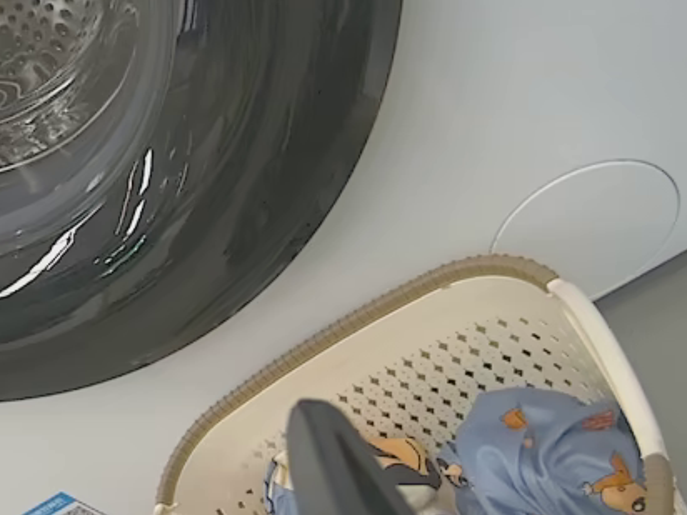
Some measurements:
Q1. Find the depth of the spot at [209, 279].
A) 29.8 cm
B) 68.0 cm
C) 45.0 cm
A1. C)

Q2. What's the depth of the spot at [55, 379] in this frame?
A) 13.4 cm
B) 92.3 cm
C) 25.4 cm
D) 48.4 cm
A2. D)

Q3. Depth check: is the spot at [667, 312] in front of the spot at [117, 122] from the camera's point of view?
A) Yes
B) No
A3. B)

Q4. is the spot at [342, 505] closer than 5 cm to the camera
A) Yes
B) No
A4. B)

